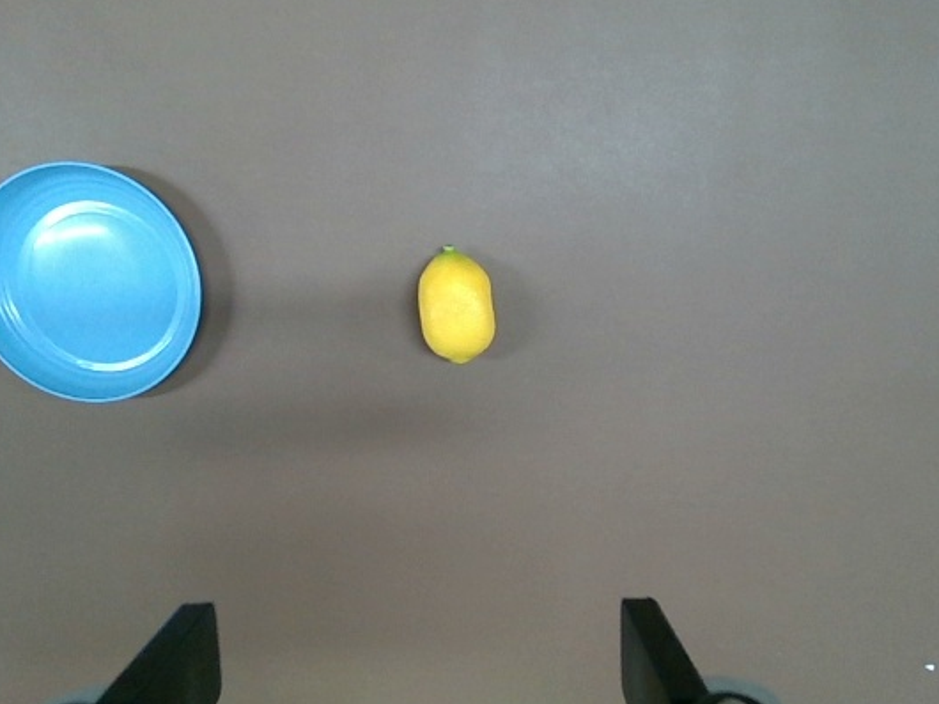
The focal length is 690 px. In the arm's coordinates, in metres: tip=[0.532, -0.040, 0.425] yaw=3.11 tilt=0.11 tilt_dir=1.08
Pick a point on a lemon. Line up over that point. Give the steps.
Lemon: at (456, 305)
Where the gripper would land: (470, 334)
Error right in the picture ≈ -0.011 m
Error up in the picture ≈ 0.023 m
Picture right, in the arm's axes = (cos(yaw), sin(yaw)) = (cos(3.11), sin(3.11)) = (-1.000, 0.032)
Picture up, in the arm's axes = (-sin(yaw), cos(yaw)) = (-0.032, -1.000)
Move = error right × picture right + error up × picture up = -0.011 × (-1.000, 0.032) + 0.023 × (-0.032, -1.000) = (0.010, -0.023) m
Goal = tip + move = (0.532, -0.040) + (0.010, -0.023) = (0.542, -0.063) m
Distance to move = √(0.010² + (-0.023)²) = 0.025 m
Lined up already (within 0.02 m)? 0.025 ≥ 0.02, so no
